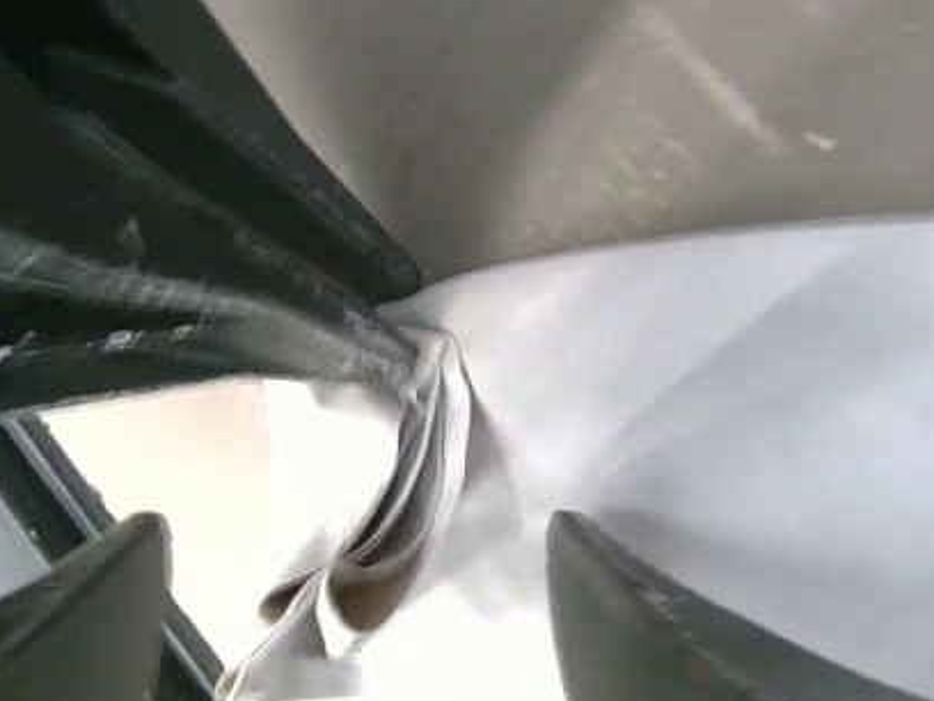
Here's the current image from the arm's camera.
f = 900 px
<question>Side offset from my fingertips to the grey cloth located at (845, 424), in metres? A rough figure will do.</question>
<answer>right 0.07 m</answer>
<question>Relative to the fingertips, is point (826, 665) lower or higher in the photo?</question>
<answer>lower</answer>
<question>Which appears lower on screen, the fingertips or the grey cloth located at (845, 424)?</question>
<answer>the fingertips</answer>
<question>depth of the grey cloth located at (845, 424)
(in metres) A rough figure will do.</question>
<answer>0.13 m</answer>
